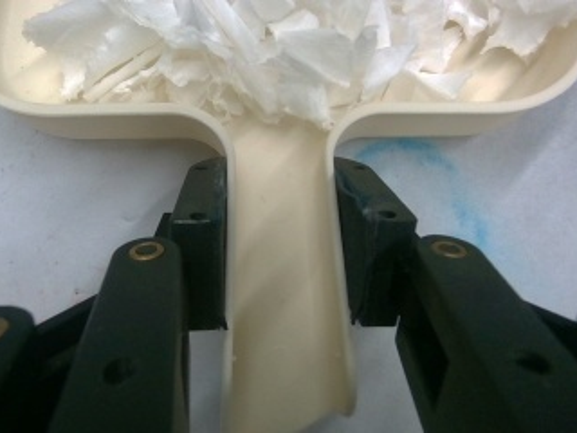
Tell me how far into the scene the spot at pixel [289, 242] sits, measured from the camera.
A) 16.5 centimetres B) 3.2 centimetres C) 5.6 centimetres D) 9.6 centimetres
D)

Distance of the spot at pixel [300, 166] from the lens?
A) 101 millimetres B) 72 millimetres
A)

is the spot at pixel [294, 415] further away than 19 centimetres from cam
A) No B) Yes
A)

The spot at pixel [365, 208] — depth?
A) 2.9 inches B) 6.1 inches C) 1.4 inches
A)

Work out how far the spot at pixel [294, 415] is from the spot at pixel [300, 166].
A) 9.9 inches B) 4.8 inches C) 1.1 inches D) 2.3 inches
D)

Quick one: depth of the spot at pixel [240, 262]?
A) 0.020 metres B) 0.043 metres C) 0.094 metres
C)

